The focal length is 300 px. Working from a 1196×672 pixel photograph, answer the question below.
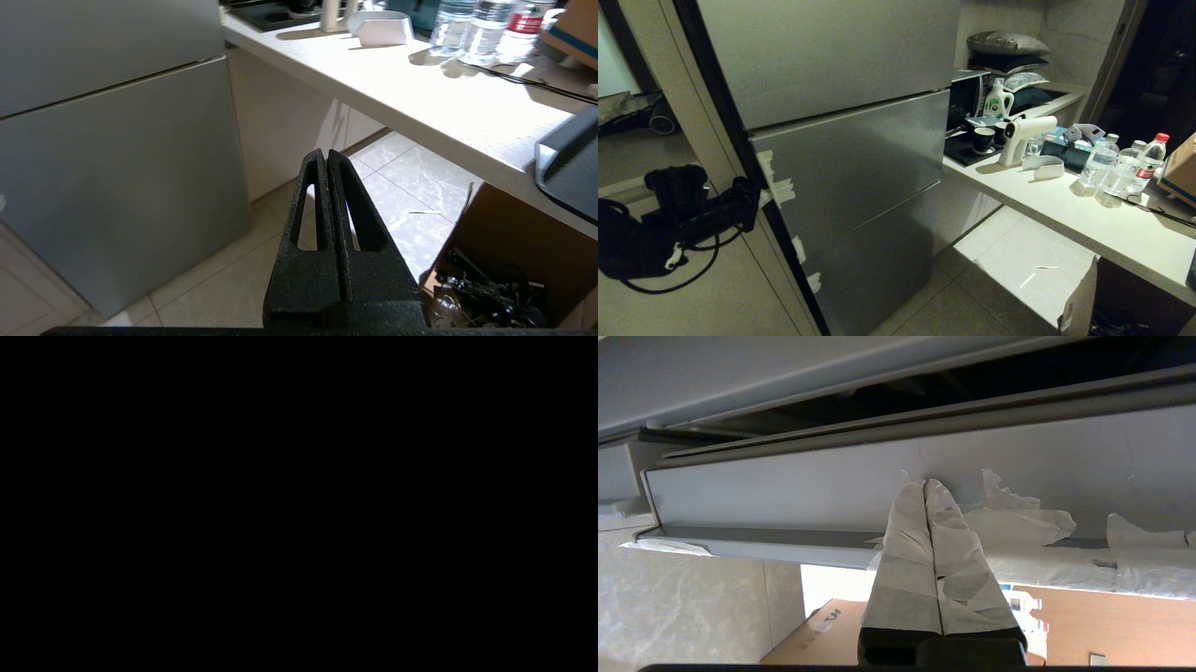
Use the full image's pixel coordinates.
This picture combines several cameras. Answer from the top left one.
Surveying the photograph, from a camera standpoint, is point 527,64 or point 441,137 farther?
point 527,64

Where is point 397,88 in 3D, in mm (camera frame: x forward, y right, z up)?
(557, 175, 148)

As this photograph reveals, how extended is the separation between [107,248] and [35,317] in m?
0.38

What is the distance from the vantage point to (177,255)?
1096mm

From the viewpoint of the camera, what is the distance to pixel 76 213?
771mm

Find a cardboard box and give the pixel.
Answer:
[494,242]

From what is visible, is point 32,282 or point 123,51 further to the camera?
point 32,282

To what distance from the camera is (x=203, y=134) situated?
890 mm

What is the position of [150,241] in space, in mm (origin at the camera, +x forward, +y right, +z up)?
(979, -492, -238)

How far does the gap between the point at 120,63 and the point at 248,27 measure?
334mm

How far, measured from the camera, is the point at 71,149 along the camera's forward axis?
26.97 inches

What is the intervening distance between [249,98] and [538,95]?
30.97 inches

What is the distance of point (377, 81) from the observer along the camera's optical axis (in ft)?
1.89

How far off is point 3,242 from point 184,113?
57.0cm

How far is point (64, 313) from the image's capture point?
1.02 metres

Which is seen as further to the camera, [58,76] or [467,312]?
[467,312]

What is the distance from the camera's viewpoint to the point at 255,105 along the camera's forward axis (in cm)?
106.5

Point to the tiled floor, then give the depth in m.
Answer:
[402,186], 1.548 m

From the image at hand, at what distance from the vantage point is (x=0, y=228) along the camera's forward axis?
74.8 cm

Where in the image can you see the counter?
(421, 93)
